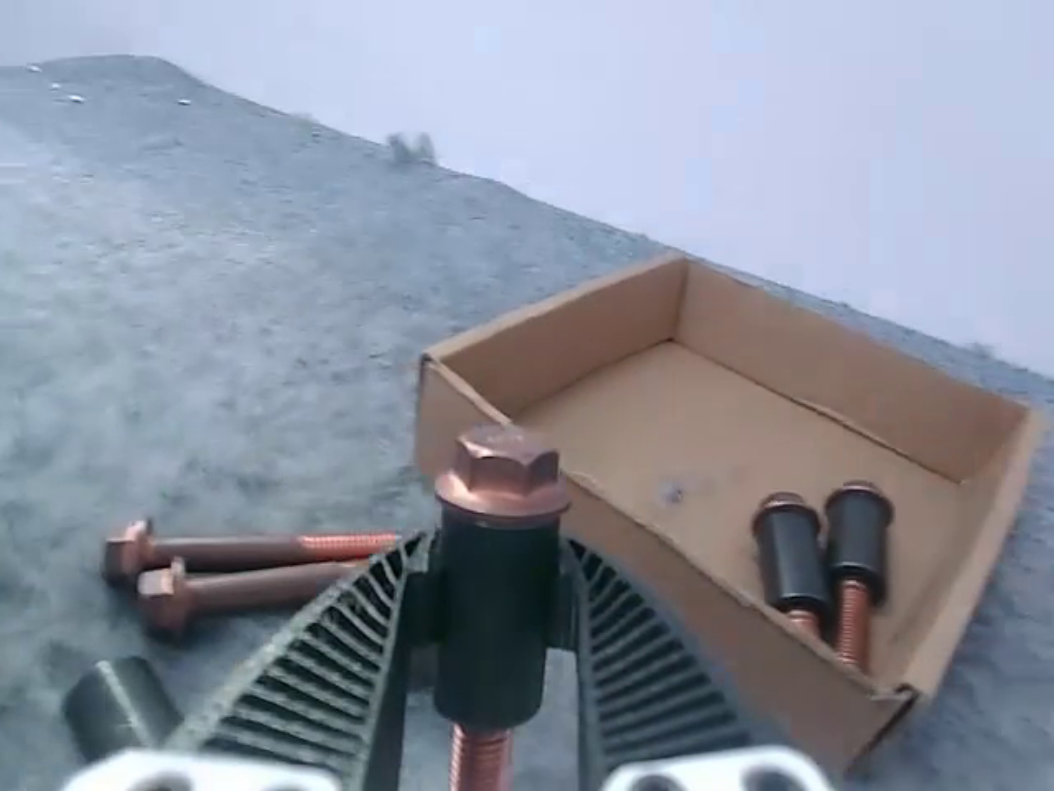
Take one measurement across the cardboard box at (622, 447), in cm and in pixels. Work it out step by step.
Real size ≈ 15.9 cm
Endpoints: (423, 356), (972, 608)
Size in the image = √((972 - 423)² + (608 - 356)²) = 604 px
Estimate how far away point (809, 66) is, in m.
0.387
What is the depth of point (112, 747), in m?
0.144
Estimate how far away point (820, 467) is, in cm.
28.0
